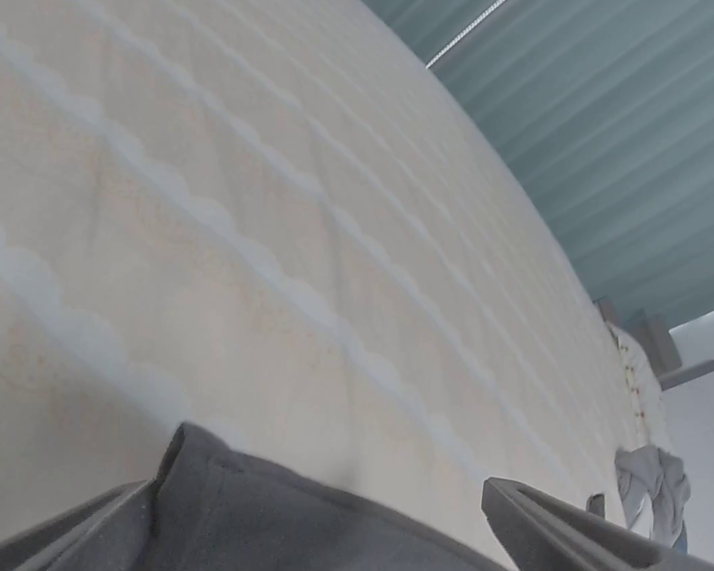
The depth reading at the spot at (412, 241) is 28.1 cm.
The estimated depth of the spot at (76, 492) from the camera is 6.9 cm.
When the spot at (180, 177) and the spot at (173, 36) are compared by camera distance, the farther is the spot at (173, 36).
